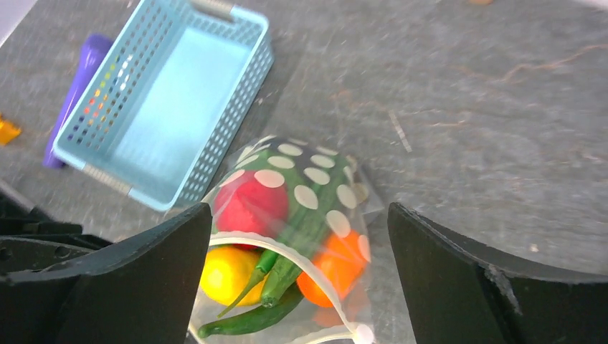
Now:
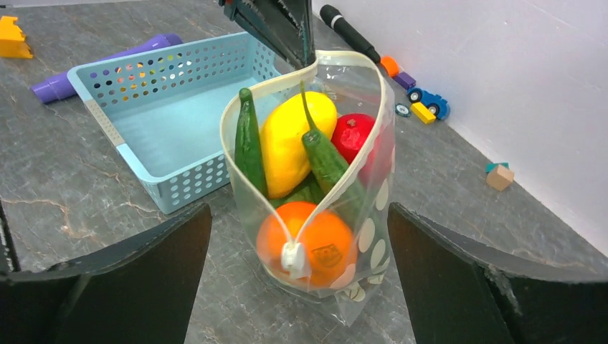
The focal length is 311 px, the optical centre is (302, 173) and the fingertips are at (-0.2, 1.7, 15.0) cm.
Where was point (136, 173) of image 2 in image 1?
[152, 207]
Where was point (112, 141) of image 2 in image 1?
[122, 191]
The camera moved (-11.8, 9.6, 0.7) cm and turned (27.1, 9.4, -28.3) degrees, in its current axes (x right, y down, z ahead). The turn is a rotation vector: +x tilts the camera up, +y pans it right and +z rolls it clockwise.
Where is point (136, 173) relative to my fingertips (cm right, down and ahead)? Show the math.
Same point in image 1: (152, 207)
Lens distortion: small
With the camera's turn undone = (152, 207) rotated by (-27.1, -9.4, 28.3) degrees = (22, 267)
Disparity in x = 22 - 136 = -114 px
Pixels from centre = 22 - 302 = -280 px
Depth = (focal length * move right - pixels from centre * move ahead) / disparity = (311 * (-11.8) - (-280) * 0.7) / (-114) = (-3669.8 - (-196)) / (-114) = -3473.8 / (-114) = 30.5 cm
Right of the camera ~ -16.5 cm
Down from the camera ~ 0.1 cm
From the fingertips = (right, down, depth) - fingertips = (-16.5, 0.1, 30.5) - (-0.2, 1.7, 15.0) = (-16.3, -1.6, 15.5) cm
Would the fingertips close on that exact spot? no
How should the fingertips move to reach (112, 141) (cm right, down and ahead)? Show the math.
Same point in image 1: (122, 191)
Lens distortion: small
With the camera's turn undone = (122, 191) rotated by (-27.1, -9.4, 28.3) degrees = (6, 232)
Disparity in x = 6 - 112 = -106 px
Pixels from centre = 6 - 302 = -296 px
Depth = (focal length * move right - pixels from centre * move ahead) / disparity = (311 * (-11.8) - (-296) * 0.7) / (-106) = (-3669.8 - (-207.2)) / (-106) = -3462.6 / (-106) = 32.7 cm
Right of the camera ~ -20.2 cm
Down from the camera ~ -3.3 cm
From the fingertips = (right, down, depth) - fingertips = (-20.2, -3.3, 32.7) - (-0.2, 1.7, 15.0) = (-20.0, -5.0, 17.7) cm
Would the fingertips close on that exact spot? no
